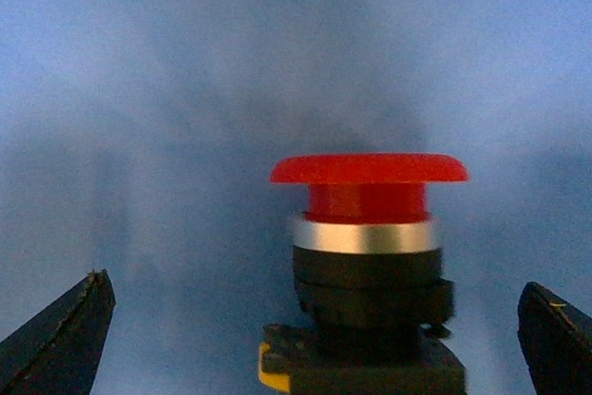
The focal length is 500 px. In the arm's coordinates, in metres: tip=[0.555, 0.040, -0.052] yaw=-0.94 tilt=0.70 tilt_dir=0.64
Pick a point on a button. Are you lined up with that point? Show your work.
Button: pixel (370, 242)
Spot straight below the gripper: (306, 277)
Error right in the picture ≈ 0.010 m
Error up in the picture ≈ 0.007 m
Picture right, in the arm's axes = (cos(yaw), sin(yaw)) = (cos(-0.94), sin(-0.94)) = (0.590, -0.808)
Picture up, in the arm's axes = (-sin(yaw), cos(yaw)) = (0.808, 0.590)
Move = error right × picture right + error up × picture up = 0.010 × (0.590, -0.808) + 0.007 × (0.808, 0.590) = (0.012, -0.004) m
Target = tip + move = (0.555, 0.040) + (0.012, -0.004) = (0.567, 0.036) m
Length of the move = √(0.012² + (-0.004)²) = 0.013 m
Lined up (within 0.02 m)? 0.013 < 0.02, so yes
